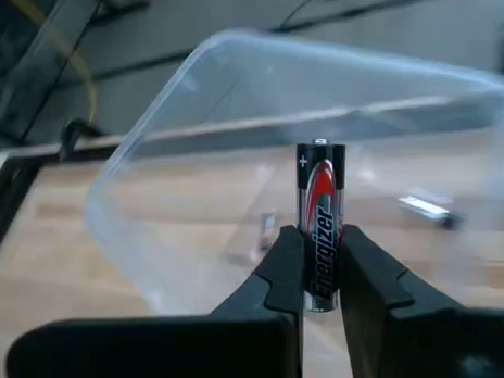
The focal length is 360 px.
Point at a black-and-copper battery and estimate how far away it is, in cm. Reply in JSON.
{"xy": [319, 154], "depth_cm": 9.5}
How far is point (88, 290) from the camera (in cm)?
42.5
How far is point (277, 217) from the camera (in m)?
0.361
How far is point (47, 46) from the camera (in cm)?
273.2
